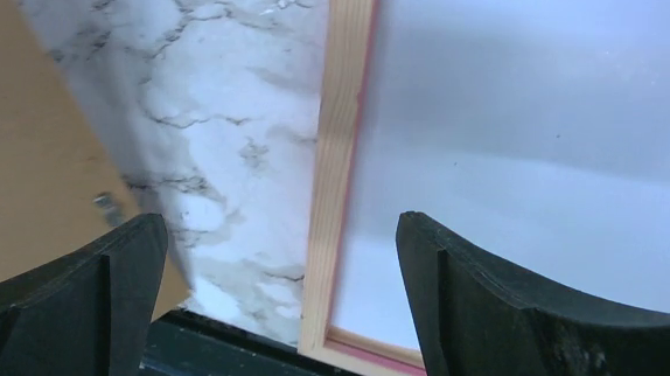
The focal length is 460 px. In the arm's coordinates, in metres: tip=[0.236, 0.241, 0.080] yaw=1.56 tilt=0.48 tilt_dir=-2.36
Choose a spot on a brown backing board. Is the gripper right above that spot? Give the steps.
Brown backing board: at (14, 161)
Where the gripper would land: (328, 150)
Gap right in the picture: about -0.112 m
Gap up in the picture: about 0.004 m
Picture right, in the arm's axes = (cos(yaw), sin(yaw)) = (cos(1.56), sin(1.56)) = (0.011, 1.000)
Picture up, in the arm's axes = (-sin(yaw), cos(yaw)) = (-1.000, 0.011)
Move = gap right * picture right + gap up * picture up = -0.112 * (0.011, 1.000) + 0.004 * (-1.000, 0.011) = (-0.005, -0.112) m
Goal = tip + move = (0.236, 0.241) + (-0.005, -0.112) = (0.231, 0.129) m
Distance to move = sqrt((-0.005)^2 + (-0.112)^2) = 0.112 m
Lined up (within 0.02 m)? 0.112 >= 0.02, so no
